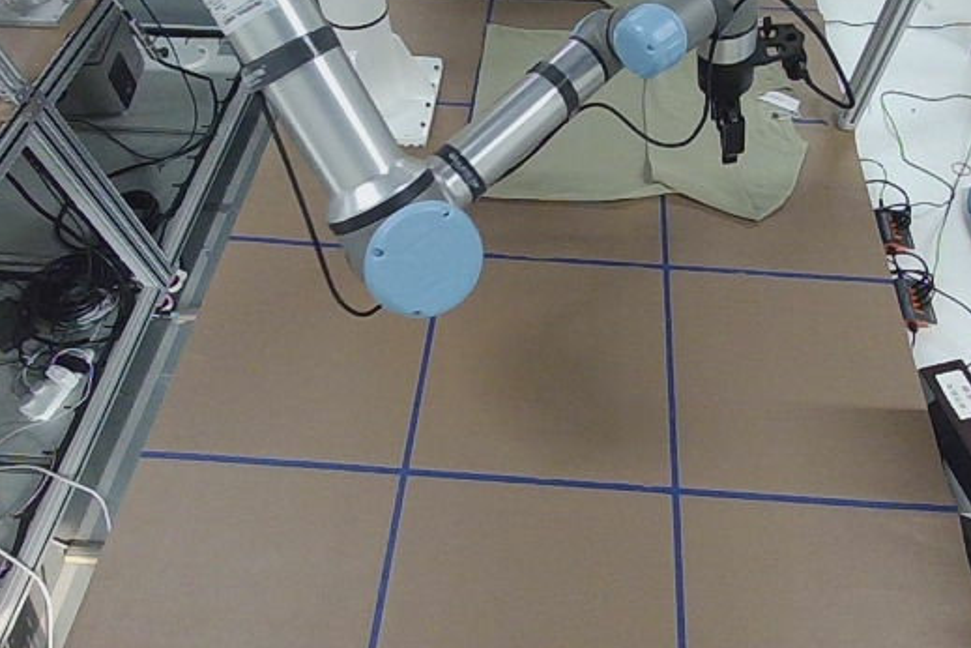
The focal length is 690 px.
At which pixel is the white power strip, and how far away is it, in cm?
(58, 382), 184.3 cm
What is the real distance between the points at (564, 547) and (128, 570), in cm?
59.5
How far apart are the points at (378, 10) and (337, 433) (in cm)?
75.7
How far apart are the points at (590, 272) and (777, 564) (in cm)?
54.3
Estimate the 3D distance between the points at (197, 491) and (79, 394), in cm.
112.6
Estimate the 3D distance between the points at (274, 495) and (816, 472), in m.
0.794
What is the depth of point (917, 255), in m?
1.375
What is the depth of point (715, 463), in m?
1.032
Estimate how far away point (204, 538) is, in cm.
96.6
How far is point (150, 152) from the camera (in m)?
2.401
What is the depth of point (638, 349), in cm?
114.1
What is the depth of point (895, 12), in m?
1.214
